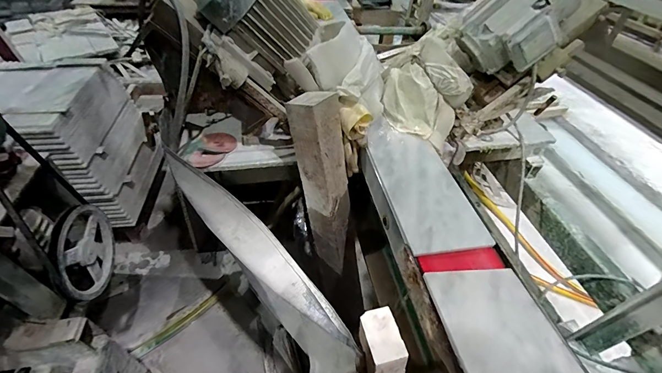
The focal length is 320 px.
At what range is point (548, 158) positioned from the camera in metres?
1.990

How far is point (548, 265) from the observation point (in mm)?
1404

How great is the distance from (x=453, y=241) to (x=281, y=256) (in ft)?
1.067

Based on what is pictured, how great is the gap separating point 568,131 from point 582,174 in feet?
1.488

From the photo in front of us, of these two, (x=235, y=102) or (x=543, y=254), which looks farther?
(x=543, y=254)

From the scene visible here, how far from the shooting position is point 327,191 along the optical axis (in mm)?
713

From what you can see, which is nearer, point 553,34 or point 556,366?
point 556,366

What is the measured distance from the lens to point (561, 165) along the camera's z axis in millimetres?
1936

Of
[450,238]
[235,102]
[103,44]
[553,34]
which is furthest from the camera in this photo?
[103,44]

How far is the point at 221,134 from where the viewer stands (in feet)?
2.685

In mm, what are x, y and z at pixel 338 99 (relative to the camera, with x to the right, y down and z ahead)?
(17, -188, 682)

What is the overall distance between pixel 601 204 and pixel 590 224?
0.207 m

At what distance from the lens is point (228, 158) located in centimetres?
75.2

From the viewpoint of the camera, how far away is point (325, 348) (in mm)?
635

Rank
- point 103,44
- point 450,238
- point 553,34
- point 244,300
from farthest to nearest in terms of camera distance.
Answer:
point 103,44 > point 244,300 > point 553,34 > point 450,238

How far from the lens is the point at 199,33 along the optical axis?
625mm

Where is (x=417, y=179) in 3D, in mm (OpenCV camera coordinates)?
(178, -14, 654)

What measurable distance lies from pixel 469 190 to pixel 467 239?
3.377ft

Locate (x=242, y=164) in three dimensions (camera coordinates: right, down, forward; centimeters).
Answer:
(-21.3, -5.3, 75.9)

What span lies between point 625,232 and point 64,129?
2358 millimetres

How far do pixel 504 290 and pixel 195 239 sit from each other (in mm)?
1092

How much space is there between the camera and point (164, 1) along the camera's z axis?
0.627 m

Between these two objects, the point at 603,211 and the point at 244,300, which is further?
the point at 603,211
